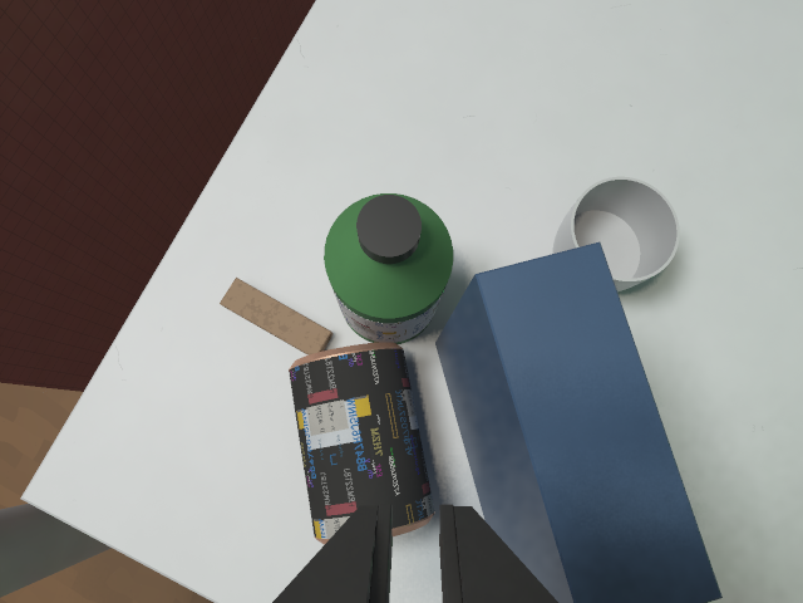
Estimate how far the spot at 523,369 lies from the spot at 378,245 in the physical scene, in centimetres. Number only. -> 9.2
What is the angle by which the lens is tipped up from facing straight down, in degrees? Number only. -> 11
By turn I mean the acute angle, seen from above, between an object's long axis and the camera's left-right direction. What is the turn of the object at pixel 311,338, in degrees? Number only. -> 29
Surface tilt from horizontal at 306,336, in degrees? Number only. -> 0
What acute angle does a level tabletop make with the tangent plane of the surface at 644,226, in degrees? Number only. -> 85
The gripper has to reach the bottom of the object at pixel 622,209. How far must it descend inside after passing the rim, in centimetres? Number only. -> 5.1
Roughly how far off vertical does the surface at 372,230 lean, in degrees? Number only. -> 90
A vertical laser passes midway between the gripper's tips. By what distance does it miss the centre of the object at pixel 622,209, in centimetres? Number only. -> 20.3
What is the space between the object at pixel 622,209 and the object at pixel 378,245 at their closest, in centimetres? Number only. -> 8.5
